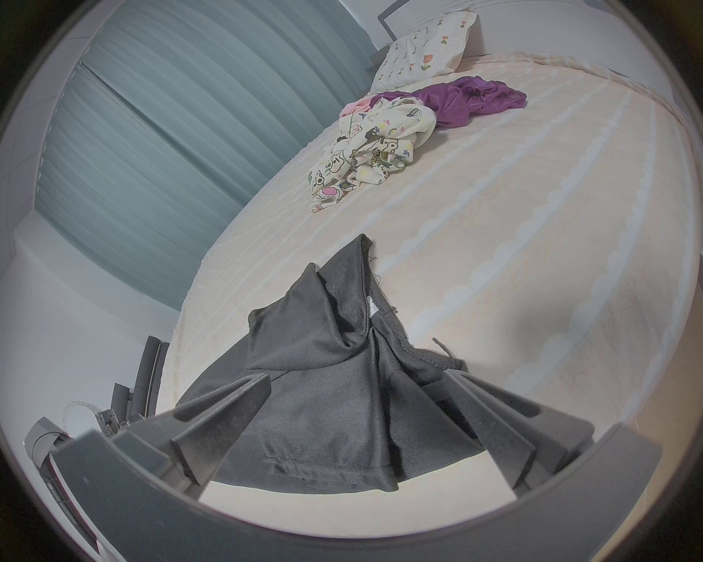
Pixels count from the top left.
checking depth order, the spot at pixel 388,419 or the spot at pixel 337,323 nearer the camera?
Answer:
spot at pixel 388,419
I'd like to know how much farther the spot at pixel 381,147 is than the spot at pixel 484,269 from where the camera is. Give it in millimetres. Digits only.
Answer:
111
In the actual world, the spot at pixel 444,238 is how far from the spot at pixel 388,419 (millimetres)? Digits only.
Answer:
162
